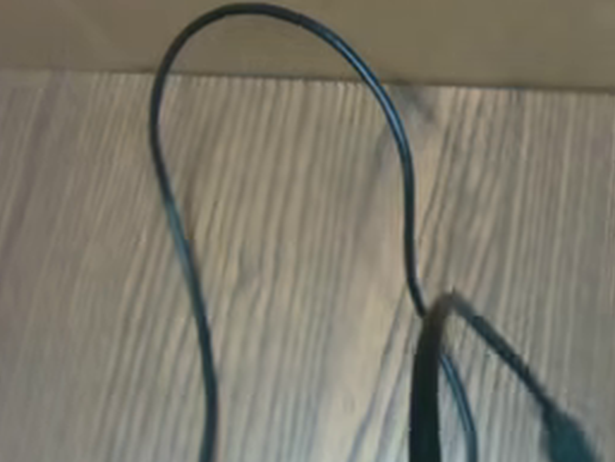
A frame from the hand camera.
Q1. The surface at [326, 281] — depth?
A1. approx. 405 millimeters

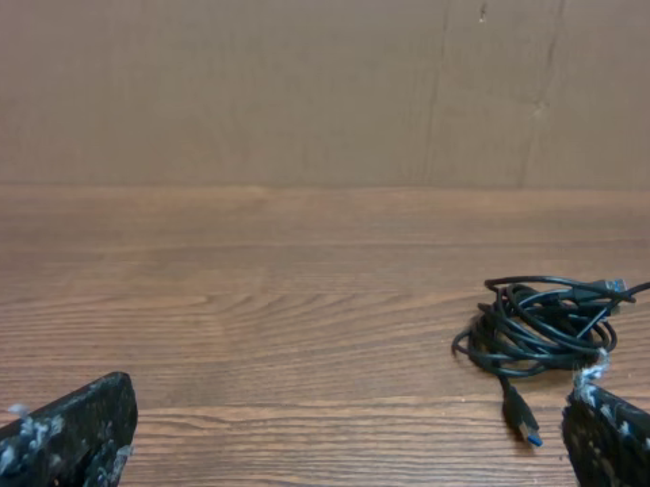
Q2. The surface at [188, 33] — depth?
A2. approx. 534 millimeters

